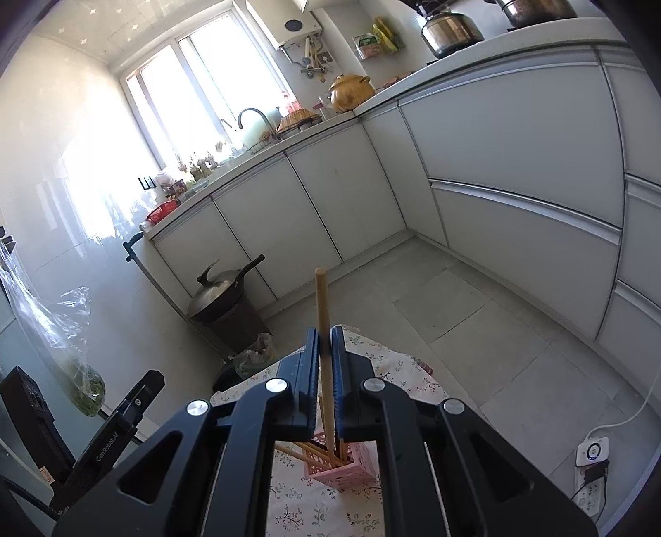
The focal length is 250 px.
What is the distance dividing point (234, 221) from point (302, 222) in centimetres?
33.7

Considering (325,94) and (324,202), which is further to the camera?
(325,94)

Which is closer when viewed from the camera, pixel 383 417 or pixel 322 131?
pixel 383 417

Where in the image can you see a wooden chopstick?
(322, 305)

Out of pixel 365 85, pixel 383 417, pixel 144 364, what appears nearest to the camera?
pixel 383 417

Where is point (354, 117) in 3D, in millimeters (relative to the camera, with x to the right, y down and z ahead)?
(137, -752, 1064)

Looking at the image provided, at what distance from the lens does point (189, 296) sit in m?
1.24

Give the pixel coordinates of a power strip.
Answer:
(593, 459)

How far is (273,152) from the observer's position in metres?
1.06

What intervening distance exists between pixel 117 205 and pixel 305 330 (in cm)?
113.6

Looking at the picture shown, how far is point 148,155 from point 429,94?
6.065ft

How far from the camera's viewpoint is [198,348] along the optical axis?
1073 mm

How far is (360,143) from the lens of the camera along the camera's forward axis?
1130 millimetres

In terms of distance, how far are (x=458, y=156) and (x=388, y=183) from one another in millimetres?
630

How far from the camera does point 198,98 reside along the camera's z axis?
1370 millimetres

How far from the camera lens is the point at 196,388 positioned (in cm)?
89.0

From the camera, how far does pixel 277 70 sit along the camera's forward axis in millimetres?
1328

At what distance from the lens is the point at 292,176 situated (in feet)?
3.72

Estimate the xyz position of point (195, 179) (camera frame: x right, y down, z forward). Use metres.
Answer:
(-0.910, -0.653, 1.520)

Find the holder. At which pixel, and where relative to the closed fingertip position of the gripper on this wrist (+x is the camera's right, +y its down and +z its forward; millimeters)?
[342, 471], offset (20, 225, 132)
